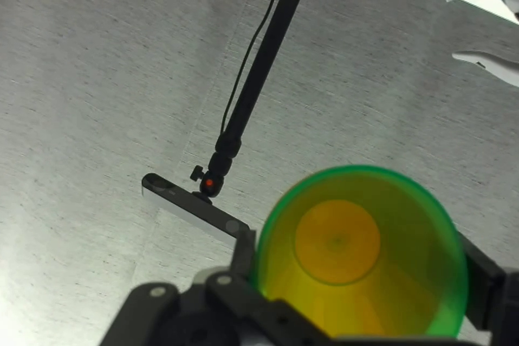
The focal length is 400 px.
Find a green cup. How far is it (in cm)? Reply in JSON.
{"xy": [354, 308], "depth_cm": 16.9}
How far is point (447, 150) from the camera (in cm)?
93.4
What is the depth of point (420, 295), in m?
0.155
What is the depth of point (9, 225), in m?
1.231
